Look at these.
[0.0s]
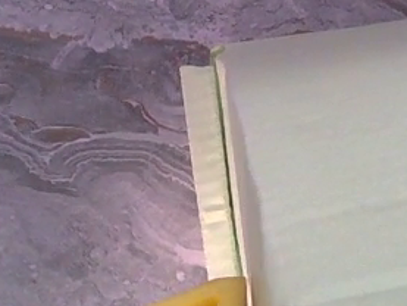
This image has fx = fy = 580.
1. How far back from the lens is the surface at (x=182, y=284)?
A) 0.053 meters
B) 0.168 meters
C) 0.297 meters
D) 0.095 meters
B)
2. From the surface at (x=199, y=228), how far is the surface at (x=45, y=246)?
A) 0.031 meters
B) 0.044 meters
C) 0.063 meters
B)
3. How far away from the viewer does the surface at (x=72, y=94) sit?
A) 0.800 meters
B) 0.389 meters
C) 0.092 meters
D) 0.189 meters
D)
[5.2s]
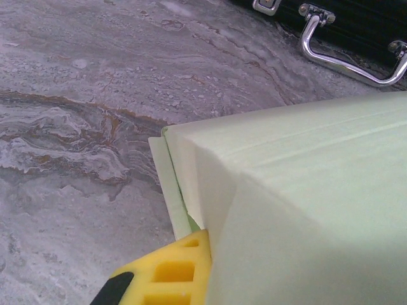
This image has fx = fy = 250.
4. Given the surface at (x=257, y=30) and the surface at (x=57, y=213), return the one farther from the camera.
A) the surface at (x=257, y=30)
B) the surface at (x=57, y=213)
A)
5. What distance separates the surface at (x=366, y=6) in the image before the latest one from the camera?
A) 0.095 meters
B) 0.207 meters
B)
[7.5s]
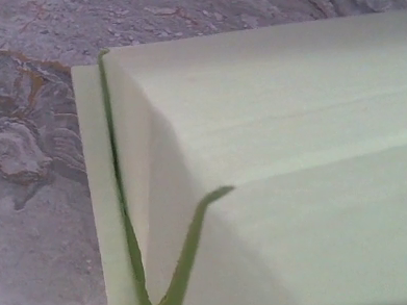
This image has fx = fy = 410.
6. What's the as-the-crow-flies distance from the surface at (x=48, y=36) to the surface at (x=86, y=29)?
0.018 meters
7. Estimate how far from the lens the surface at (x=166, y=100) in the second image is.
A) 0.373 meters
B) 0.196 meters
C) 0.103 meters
B)
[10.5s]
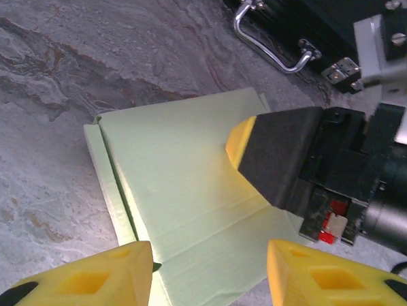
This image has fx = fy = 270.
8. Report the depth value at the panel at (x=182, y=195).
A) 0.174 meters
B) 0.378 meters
A)
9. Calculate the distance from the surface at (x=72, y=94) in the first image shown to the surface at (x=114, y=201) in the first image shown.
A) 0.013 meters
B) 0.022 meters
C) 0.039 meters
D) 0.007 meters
C)
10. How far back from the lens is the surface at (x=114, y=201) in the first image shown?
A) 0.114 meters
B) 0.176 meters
B)
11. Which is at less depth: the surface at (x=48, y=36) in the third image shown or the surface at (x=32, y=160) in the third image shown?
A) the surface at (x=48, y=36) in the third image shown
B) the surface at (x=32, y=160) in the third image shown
B)
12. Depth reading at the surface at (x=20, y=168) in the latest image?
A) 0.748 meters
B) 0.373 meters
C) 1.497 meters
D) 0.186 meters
D)
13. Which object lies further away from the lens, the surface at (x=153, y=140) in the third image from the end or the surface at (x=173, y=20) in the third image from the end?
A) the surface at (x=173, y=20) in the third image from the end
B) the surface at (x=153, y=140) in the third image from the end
A)
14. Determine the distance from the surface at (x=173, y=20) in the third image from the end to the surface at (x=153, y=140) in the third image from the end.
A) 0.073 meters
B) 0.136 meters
B)
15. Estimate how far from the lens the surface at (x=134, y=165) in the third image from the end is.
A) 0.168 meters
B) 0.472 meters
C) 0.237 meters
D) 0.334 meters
A)
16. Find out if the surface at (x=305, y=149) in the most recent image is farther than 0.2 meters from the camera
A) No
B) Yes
A)
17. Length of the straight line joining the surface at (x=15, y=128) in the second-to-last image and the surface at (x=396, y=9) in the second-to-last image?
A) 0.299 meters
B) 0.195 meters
B)
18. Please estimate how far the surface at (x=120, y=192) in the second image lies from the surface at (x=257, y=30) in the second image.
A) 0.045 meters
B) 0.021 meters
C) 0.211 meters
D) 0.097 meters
C)
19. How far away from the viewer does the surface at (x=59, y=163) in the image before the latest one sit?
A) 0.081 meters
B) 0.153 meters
B)
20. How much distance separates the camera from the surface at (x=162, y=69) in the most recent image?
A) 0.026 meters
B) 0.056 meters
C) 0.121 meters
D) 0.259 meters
D)
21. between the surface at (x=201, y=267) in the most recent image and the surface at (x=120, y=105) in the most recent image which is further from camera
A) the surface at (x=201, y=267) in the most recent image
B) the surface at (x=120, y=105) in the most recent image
B)
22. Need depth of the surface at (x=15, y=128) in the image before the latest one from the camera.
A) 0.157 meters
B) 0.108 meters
A)
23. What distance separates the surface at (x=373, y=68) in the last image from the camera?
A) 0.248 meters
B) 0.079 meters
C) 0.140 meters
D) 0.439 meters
C)
